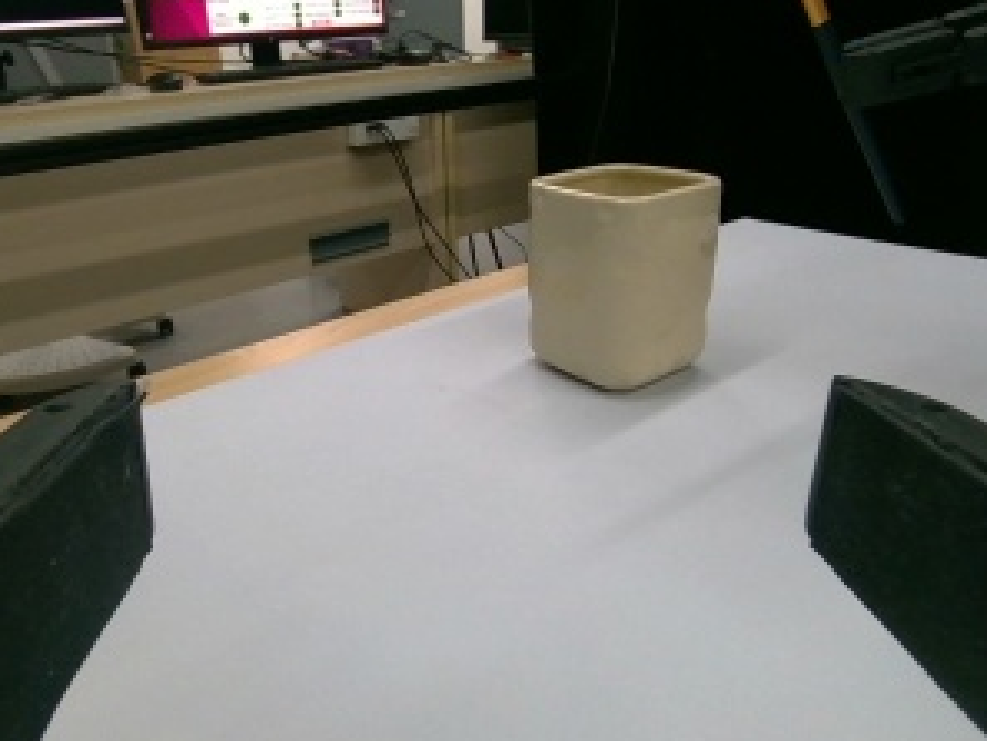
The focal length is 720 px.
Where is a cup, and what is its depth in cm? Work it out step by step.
Location: (626, 217)
Endpoints: (530, 275), (712, 275)
Span in pixels = 712 - 530 = 182 px
Physical span ~ 9.6 cm
Depth = focal length * physical span / span in pixels = 720 * 9.6 / 182 = 38.0 cm
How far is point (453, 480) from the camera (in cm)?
33.1
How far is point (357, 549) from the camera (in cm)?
29.1
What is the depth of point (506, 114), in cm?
172.8
